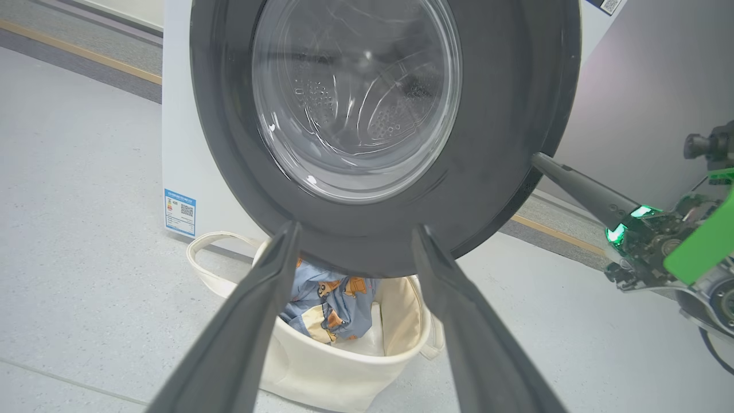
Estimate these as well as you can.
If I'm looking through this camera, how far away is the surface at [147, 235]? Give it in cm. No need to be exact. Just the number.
66
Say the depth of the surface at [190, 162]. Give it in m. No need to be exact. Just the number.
0.53
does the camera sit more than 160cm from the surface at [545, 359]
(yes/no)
No
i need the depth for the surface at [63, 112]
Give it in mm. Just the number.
908
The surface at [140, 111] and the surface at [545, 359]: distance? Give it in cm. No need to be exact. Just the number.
162
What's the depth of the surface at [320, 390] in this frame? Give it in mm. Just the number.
436
